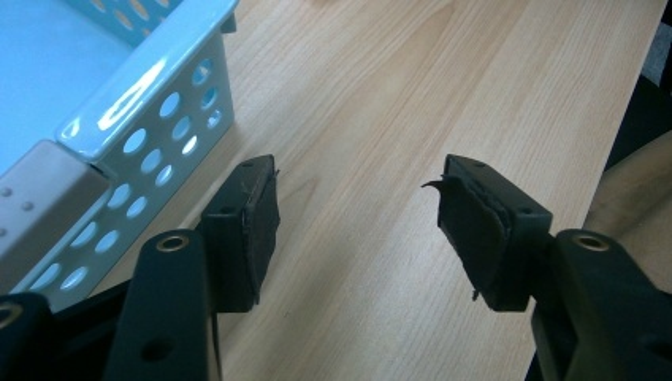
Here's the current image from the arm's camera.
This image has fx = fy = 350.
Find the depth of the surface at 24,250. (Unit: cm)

about 6.6 cm

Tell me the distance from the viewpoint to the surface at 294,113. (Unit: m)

about 0.170 m

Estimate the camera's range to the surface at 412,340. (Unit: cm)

about 14.6 cm

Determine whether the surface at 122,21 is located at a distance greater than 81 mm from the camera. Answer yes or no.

yes

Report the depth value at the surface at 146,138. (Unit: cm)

about 10.5 cm

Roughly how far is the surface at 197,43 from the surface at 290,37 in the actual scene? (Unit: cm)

about 11.4 cm

